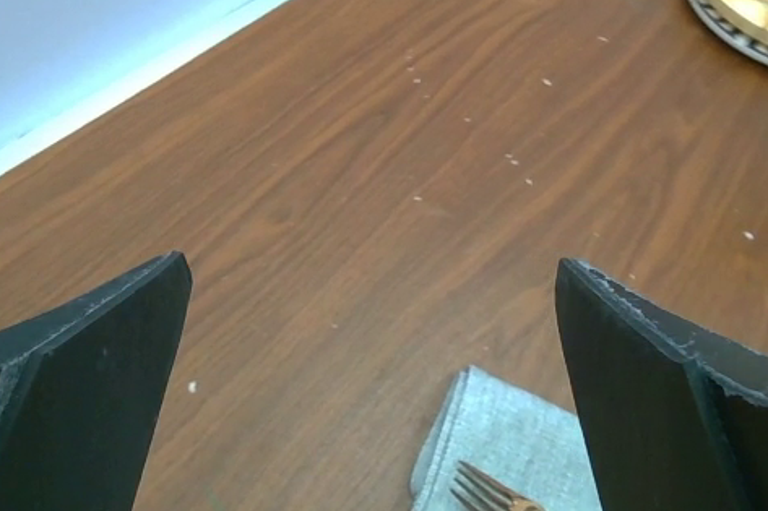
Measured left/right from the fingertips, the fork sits 5.7 cm to the right.
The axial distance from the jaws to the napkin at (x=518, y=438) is 3.7 cm.
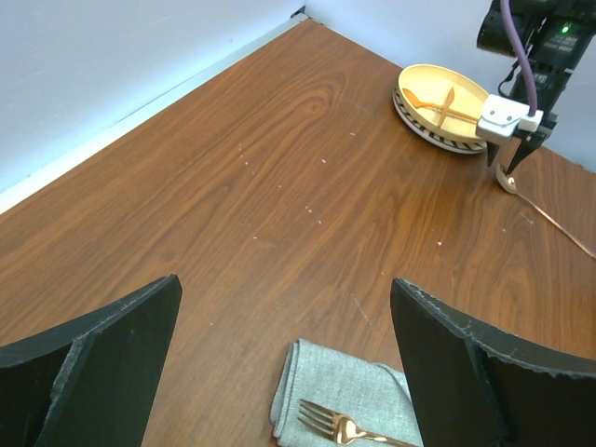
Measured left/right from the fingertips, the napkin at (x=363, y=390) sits 6.3 cm to the right.
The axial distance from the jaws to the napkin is 2.8 cm.
